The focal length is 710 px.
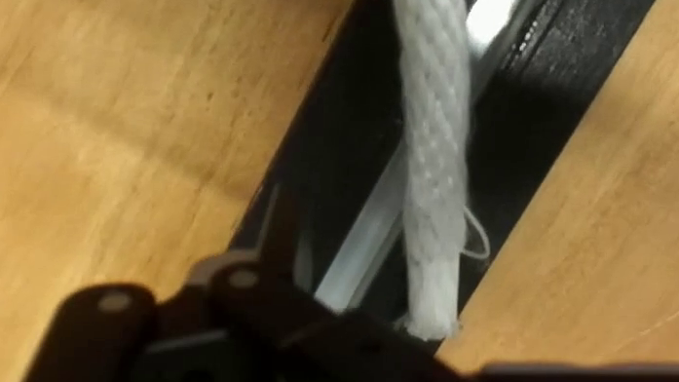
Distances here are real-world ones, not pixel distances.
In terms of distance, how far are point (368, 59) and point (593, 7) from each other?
2.35 inches

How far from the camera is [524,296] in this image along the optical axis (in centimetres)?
27.0

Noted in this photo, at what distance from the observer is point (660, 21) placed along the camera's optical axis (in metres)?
0.233

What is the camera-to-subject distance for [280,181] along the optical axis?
198mm

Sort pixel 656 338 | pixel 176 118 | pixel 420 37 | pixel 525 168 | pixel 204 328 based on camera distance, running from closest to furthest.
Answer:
pixel 204 328 → pixel 420 37 → pixel 525 168 → pixel 176 118 → pixel 656 338

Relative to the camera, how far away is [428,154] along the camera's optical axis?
182 millimetres

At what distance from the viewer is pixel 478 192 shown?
196 mm

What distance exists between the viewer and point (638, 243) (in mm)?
261

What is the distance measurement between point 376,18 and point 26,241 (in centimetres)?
16.3

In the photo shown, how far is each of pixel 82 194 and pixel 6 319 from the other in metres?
0.060

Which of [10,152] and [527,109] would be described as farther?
[10,152]

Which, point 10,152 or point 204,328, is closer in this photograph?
point 204,328

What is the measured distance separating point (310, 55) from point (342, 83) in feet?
0.188

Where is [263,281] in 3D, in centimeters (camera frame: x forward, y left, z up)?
(11.7, 1.2, -1.4)

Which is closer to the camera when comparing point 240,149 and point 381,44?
point 381,44

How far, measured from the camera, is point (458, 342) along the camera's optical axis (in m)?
0.278

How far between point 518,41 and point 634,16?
30 millimetres

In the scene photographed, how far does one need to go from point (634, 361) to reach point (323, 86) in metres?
0.182

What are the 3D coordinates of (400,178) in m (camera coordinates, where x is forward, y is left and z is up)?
(0.196, -0.017, 0.004)

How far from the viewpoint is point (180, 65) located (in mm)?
243

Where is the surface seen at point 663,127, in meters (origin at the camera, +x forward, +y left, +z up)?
(0.245, -0.114, 0.022)

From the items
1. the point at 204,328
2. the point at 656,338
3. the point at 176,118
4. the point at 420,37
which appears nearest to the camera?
the point at 204,328

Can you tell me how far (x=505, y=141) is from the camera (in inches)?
7.52
